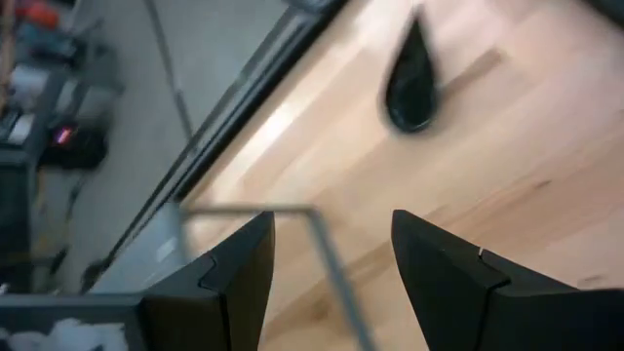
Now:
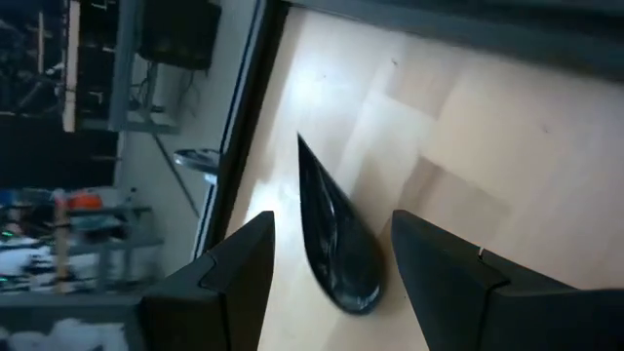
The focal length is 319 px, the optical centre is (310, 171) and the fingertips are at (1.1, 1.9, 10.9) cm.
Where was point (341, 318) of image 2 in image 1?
[388, 139]
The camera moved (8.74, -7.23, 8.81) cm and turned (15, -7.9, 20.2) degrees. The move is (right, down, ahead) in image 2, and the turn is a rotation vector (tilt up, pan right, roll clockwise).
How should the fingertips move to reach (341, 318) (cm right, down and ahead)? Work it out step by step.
In image 1: (388, 139)
Lens distortion: small
With the camera's turn undone = (388, 139) rotated by (-15, 7.9, -20.2) degrees = (434, 188)
Shift in y = 188 − 318 = -130 px
Pixels from centre = 188 − 171 = 17 px
Depth = (focal length × move down − pixels from centre × move ahead) / shift = (319 × (-7.23) − 17 × 8.81) / (-130) = (-2306.37 − 149.77) / (-130) = -2456.14 / (-130) = 18.9 cm
Right of the camera = (x − centre x) × depth / focal length = (341 − 310) × 18.9 / 319 = 1.8 cm
Down from the camera = (y − centre y) × depth / focal length = (318 − 171) × 18.9 / 319 = 8.7 cm
From the fingertips = (right, down, depth) − fingertips = (1.8, 8.7, 18.9) − (1.1, 1.9, 10.9) = (0.7, 6.8, 8.0) cm
Would the fingertips close on that exact spot? no
